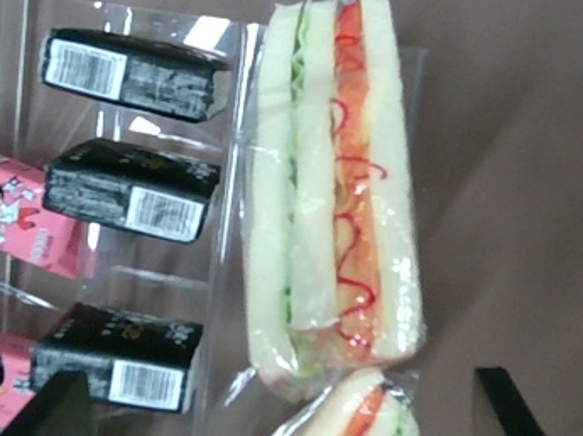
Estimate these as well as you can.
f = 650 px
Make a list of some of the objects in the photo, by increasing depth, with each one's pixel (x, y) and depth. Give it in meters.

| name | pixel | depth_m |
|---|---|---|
| black snack package | [178, 81] | 0.282 |
| black snack package | [105, 181] | 0.288 |
| black snack package | [127, 357] | 0.303 |

